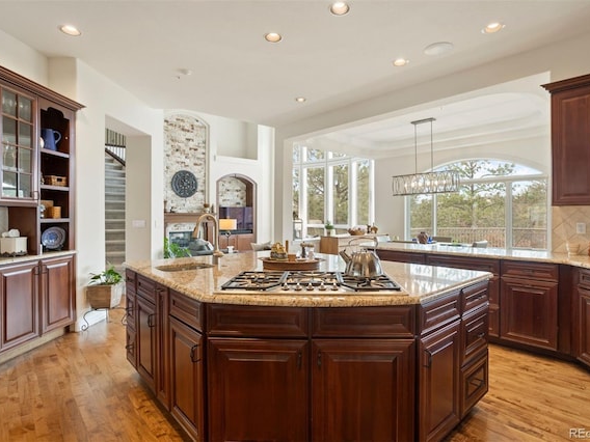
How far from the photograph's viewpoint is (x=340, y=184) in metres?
10.4

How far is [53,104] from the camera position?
11.6 feet

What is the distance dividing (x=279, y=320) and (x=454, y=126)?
6.41 m

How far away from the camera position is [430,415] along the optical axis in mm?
1740

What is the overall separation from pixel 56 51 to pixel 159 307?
3.15 m

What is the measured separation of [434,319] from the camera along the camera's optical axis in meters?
1.77

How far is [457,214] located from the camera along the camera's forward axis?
7650mm

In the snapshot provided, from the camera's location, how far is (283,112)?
5.50 meters

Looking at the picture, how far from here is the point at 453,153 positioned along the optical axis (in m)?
7.49

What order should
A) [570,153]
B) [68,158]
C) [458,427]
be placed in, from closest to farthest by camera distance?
[458,427]
[570,153]
[68,158]

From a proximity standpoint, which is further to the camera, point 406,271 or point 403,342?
point 406,271

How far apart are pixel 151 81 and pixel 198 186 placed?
19.9 feet

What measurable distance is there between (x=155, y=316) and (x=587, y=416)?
284 cm

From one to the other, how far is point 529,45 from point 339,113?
253cm

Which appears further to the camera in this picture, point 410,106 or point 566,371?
point 410,106

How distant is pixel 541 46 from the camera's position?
326cm

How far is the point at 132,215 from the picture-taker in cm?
576

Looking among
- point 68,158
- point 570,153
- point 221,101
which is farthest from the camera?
point 221,101

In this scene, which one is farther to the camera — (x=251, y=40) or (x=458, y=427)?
(x=251, y=40)

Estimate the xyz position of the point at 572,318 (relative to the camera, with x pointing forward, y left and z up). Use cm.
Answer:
(293, -238, -83)

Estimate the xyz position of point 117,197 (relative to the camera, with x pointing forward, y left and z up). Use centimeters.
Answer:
(741, 370, 49)

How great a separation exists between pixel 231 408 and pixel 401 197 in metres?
7.44

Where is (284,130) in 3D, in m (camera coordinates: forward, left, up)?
(6.30, 0.19, 1.64)
